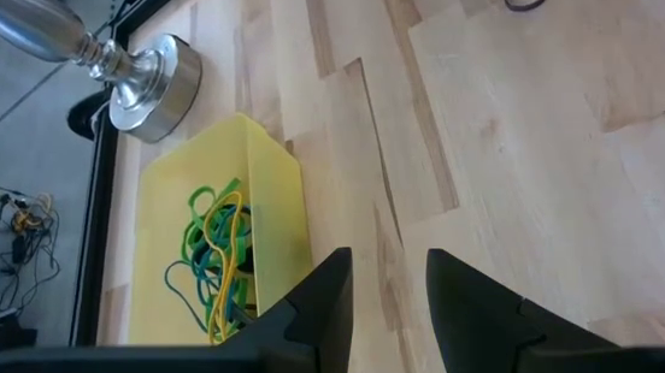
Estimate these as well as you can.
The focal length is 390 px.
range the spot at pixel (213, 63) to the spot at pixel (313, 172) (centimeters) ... 22
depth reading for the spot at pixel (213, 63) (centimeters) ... 45
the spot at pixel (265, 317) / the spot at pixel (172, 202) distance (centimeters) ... 31
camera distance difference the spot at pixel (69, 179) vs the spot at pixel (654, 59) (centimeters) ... 238
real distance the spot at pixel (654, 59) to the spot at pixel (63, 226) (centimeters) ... 288
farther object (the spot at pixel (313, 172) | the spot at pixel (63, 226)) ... spot at pixel (63, 226)
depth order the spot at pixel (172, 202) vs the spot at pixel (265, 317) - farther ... spot at pixel (172, 202)
